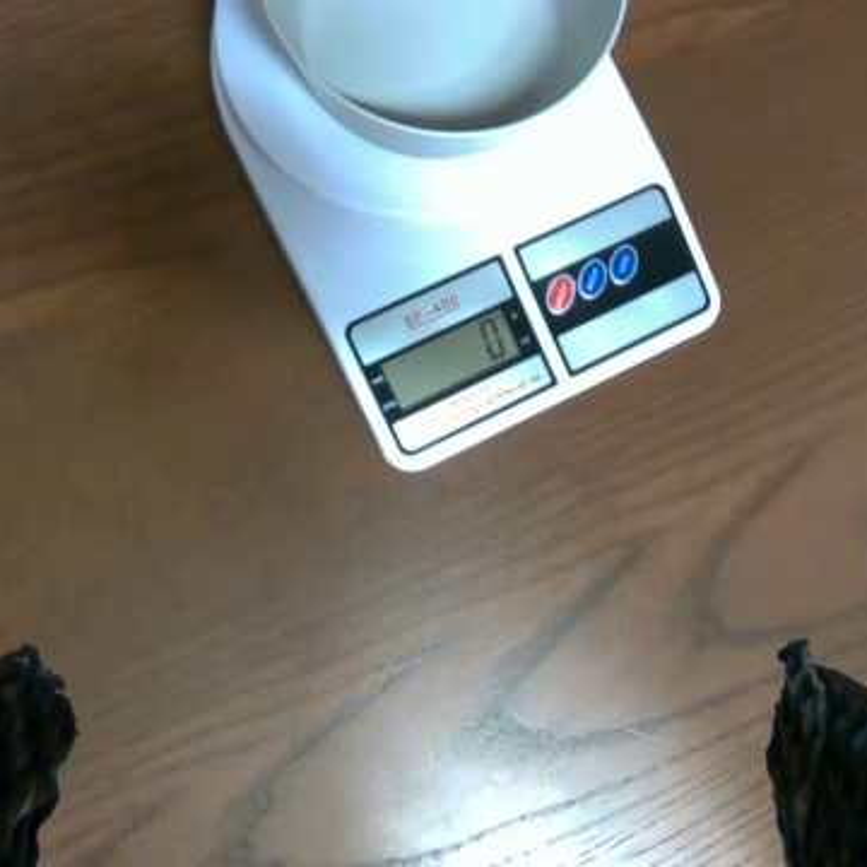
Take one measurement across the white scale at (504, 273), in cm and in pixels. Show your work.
Physical span ≈ 15.0 cm
Edge pixels: (287, 252), (625, 88)
Span in pixels = √((625 - 287)² + (252 - 88)²) = 376 px
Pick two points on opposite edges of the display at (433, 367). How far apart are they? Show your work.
Physical span ≈ 5.1 cm
Edge pixels: (392, 387), (510, 332)
Span in pixels = √((510 - 392)² + (387 - 332)²) = 130 px
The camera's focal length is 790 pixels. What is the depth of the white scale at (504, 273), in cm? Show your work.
Depth = focal length · physical span / span in pixels = 790 · 15.0 / 376 = 31.5 cm
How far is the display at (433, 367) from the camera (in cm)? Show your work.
Depth = focal length · physical span / span in pixels = 790 · 5.1 / 130 = 31.0 cm
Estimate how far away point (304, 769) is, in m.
0.303
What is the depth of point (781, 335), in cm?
33.8
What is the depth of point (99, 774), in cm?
29.4
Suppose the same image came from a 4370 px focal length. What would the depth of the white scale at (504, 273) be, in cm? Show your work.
Depth = focal length · physical span / span in pixels = 4370 · 15.0 / 376 = 174.3 cm
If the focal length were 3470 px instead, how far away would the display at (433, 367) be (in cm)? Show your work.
Depth = focal length · physical span / span in pixels = 3470 · 5.1 / 130 = 136.1 cm
